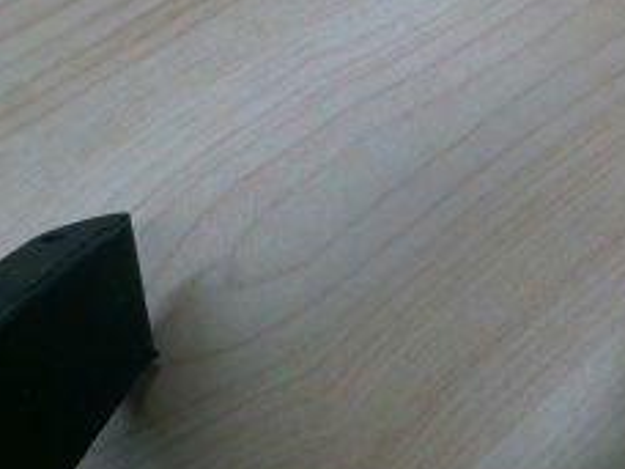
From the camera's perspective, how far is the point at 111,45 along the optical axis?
12.2cm

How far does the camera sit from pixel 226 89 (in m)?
0.12

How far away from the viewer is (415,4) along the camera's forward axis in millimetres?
118

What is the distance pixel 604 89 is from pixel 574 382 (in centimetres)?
5.6

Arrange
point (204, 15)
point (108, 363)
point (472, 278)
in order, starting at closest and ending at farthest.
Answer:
1. point (108, 363)
2. point (472, 278)
3. point (204, 15)

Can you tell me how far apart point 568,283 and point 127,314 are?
0.224 ft

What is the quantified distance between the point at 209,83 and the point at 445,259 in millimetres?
55

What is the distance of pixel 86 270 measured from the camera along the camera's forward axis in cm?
7.4

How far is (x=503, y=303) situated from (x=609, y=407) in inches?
0.93

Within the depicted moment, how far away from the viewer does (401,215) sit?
10.3 cm

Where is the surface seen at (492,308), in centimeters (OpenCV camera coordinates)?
(3.0, 1.2, 9.6)

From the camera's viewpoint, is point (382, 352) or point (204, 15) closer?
point (382, 352)

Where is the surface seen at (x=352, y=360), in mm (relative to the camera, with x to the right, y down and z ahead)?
(7, 20, 96)

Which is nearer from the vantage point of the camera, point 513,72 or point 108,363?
point 108,363

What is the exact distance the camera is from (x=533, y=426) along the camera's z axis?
3.49 inches

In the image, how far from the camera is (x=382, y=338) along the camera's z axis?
9.6 centimetres

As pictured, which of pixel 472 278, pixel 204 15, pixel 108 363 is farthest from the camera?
pixel 204 15

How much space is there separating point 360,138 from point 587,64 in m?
0.05

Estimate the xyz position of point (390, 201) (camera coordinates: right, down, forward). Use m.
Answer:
(0.014, -0.006, 0.104)

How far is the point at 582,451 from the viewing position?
0.283 ft

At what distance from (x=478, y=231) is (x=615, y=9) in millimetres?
56

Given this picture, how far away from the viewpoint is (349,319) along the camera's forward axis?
0.10 metres

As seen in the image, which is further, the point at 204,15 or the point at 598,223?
the point at 204,15
